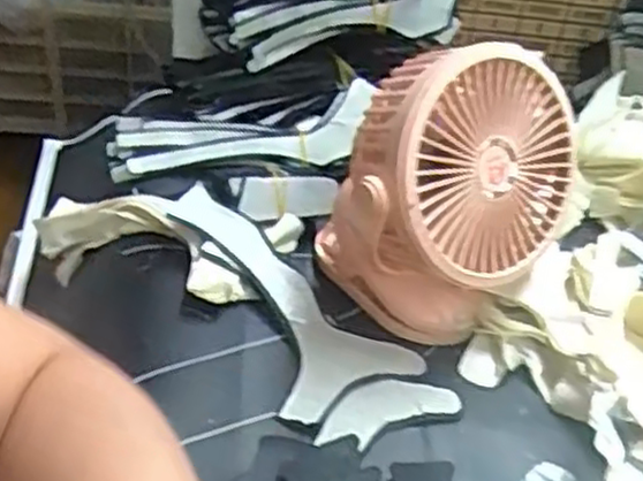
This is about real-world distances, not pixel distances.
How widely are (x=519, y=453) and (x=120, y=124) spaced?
1.206 ft

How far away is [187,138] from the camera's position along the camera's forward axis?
60.8cm

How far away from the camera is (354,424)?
44.8cm

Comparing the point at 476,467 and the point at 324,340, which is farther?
the point at 324,340

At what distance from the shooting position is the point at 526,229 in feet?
1.58

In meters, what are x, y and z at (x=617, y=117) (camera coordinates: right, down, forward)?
(0.217, -0.090, 0.638)

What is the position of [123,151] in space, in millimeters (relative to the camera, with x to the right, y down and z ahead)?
(-139, -63, 613)

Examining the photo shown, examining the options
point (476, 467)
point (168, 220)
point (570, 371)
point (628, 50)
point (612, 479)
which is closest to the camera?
point (612, 479)

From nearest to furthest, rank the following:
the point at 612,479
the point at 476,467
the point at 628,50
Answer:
the point at 612,479 < the point at 476,467 < the point at 628,50

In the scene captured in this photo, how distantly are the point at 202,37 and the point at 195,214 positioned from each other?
0.22 meters

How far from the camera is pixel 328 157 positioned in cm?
59.7

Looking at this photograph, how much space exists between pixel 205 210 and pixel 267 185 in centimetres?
4.5

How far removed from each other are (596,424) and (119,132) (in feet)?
1.27

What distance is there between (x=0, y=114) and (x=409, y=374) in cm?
128.8

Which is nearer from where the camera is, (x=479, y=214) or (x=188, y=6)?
(x=479, y=214)

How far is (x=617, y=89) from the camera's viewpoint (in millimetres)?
654

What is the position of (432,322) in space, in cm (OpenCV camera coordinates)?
(6.6, 4.9, 50.8)

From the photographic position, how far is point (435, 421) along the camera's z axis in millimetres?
464

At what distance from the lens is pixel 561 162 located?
490mm

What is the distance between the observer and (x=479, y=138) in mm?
458

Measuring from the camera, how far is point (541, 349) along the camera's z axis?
503 millimetres

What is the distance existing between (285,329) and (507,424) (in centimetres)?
13.9
